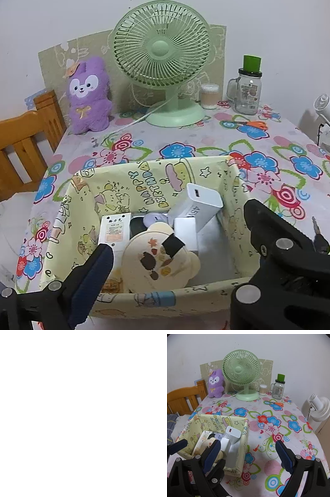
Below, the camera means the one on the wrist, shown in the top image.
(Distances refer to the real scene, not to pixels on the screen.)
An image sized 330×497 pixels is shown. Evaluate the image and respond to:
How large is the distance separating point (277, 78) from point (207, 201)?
2.279 ft

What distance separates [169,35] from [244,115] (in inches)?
13.45

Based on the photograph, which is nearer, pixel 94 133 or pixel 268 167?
pixel 268 167

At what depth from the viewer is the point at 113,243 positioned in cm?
21.9

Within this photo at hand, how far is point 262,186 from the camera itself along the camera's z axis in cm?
30.8

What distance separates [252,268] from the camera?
157 millimetres

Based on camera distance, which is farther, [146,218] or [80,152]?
[80,152]

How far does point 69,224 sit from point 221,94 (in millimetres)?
640

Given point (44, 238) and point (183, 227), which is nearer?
point (183, 227)

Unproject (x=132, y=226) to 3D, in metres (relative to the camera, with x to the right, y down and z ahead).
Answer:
(-0.042, 0.078, 0.234)

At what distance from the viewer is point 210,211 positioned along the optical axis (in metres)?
0.22

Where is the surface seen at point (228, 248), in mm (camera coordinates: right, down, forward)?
(81, 106, 220)

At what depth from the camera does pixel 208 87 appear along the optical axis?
55.8cm

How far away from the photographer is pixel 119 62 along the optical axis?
388 mm

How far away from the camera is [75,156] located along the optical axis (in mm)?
442

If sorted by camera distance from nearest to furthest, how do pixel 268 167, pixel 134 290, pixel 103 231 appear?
1. pixel 134 290
2. pixel 103 231
3. pixel 268 167

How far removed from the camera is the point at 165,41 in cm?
33.4

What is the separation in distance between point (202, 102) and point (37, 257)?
1.956ft

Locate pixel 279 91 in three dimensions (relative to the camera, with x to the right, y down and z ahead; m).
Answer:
(0.457, -0.324, 0.658)

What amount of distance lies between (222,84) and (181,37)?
340mm

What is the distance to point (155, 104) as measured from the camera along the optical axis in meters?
0.58

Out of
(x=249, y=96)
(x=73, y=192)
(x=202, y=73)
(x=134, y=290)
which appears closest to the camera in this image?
(x=134, y=290)

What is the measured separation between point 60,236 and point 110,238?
0.257 feet
